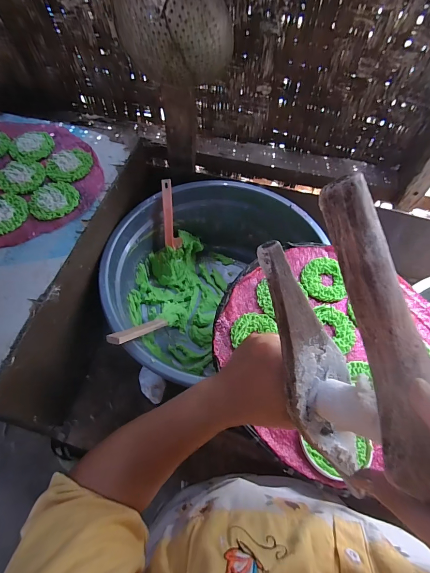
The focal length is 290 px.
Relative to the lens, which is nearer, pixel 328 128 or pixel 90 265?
pixel 90 265

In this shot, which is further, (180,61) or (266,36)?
(266,36)

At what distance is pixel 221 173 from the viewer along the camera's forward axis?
0.830 m

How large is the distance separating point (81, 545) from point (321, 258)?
1.546 ft

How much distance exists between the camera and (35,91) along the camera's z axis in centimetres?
74.3

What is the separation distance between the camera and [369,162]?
0.698 meters

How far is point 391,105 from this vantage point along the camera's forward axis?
23.85 inches

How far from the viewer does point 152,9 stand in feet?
1.275

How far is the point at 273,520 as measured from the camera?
0.257 meters

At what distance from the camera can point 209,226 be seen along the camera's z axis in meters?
0.692

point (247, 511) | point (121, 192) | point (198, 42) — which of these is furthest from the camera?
point (121, 192)

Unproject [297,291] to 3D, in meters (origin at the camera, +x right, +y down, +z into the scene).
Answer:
(0.060, 0.004, 0.215)

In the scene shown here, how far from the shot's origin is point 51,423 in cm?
50.2

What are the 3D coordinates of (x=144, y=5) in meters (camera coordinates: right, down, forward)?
(-0.094, -0.372, 0.387)

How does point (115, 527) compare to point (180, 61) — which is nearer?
point (115, 527)

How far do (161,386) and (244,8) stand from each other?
0.716m

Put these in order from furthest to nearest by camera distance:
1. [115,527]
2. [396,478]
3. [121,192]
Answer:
[121,192]
[115,527]
[396,478]

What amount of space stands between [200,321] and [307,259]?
260mm

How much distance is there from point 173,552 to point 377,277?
0.262 meters

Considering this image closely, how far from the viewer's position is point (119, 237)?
0.527 m

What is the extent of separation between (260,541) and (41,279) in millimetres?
396

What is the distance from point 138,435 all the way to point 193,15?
518 mm

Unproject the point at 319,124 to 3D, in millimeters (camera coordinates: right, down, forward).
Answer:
(236, -366, 674)
